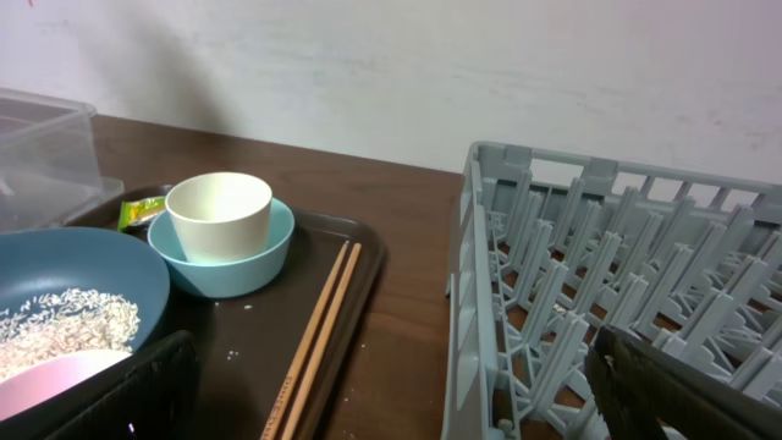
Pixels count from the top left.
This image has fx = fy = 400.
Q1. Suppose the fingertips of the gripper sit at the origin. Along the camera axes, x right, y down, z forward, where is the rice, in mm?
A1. (-233, 41, 190)

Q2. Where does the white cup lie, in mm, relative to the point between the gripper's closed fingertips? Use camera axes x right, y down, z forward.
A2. (-141, -47, 234)

